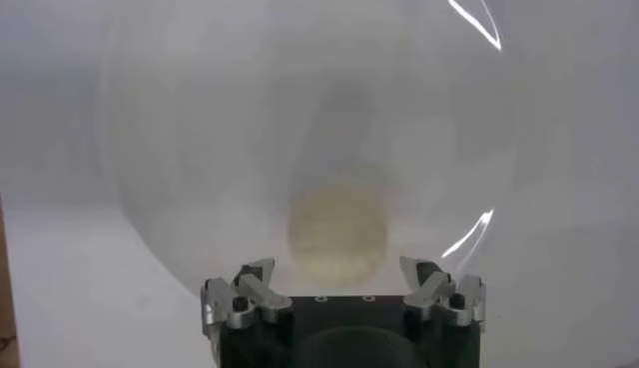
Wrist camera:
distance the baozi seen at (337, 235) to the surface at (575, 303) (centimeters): 28
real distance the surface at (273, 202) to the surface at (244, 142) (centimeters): 5
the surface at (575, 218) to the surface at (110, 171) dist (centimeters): 42
